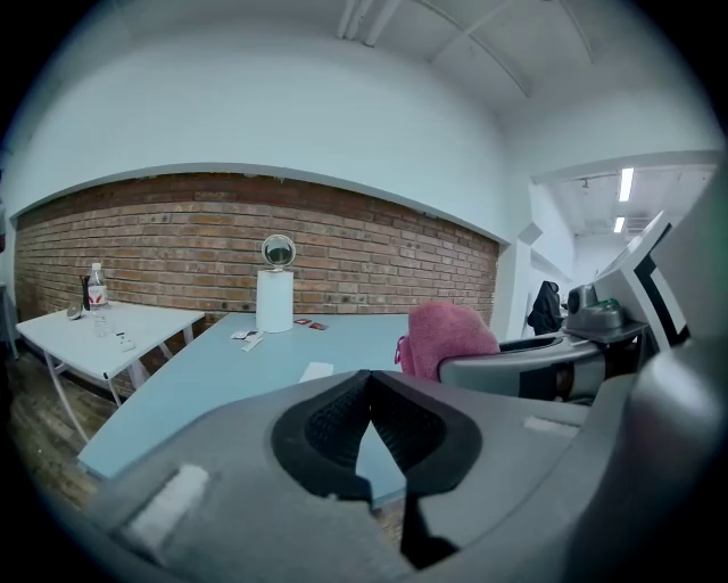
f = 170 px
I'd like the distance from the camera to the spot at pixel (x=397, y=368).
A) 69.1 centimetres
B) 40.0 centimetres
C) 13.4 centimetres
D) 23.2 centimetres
B
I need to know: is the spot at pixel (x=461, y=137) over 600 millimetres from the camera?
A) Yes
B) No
A
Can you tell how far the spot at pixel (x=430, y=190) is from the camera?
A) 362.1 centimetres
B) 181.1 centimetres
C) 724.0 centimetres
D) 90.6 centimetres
D
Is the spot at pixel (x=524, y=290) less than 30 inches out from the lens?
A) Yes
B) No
B
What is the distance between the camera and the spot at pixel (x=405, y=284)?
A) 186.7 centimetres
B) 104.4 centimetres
B
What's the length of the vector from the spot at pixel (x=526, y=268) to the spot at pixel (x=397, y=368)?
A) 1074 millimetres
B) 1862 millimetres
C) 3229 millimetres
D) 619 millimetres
B
